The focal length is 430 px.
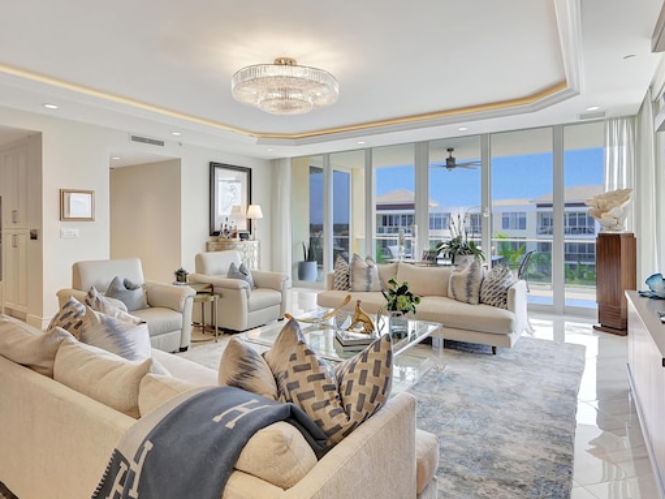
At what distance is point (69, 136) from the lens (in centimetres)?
523

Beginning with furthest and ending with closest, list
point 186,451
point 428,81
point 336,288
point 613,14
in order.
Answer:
point 336,288, point 428,81, point 613,14, point 186,451

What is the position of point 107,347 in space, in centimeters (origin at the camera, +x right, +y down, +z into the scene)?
(-99, 43, 188)

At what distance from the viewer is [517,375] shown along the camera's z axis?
3.43 m

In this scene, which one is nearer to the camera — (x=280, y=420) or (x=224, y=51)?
(x=280, y=420)

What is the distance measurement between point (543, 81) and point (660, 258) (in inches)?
83.8

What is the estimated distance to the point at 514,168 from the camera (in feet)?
20.5

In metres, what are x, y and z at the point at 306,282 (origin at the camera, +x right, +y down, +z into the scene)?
(-0.51, 0.64, 8.42)

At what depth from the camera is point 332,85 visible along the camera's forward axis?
3.71 m

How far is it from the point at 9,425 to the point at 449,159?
636 centimetres

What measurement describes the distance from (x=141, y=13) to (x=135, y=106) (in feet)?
7.61

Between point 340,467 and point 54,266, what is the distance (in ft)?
17.5

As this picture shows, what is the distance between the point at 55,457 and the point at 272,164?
7328mm

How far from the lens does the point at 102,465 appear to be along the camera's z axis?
1.30 meters

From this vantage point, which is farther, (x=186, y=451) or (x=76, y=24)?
(x=76, y=24)

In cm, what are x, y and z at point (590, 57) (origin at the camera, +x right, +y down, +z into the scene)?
(215, -160, 354)

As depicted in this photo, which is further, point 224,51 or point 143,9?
point 224,51

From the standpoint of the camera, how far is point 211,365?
12.1 feet

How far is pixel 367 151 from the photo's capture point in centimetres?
761

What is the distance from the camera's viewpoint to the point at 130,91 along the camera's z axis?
182 inches

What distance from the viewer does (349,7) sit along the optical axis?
9.44ft

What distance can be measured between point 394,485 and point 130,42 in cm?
365

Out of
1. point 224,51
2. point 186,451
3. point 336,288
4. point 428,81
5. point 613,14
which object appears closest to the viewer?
point 186,451
